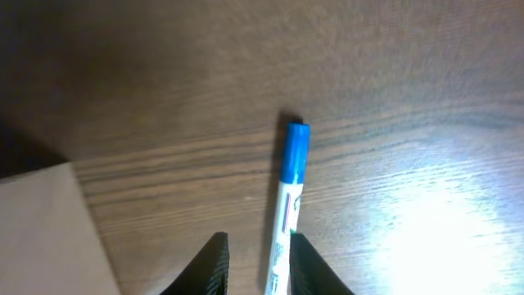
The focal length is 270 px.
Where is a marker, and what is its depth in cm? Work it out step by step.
Location: (297, 138)
Endpoints: (276, 208), (298, 211)
Span in pixels = √((298 − 276)² + (211 − 208)²) = 22 px
Real span ≈ 1.5 cm
Depth = focal length × real span / span in pixels = 270 × 1.5 / 22 = 18.4 cm
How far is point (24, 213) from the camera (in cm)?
15.7
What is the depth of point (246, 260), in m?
0.202
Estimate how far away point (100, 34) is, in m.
0.175
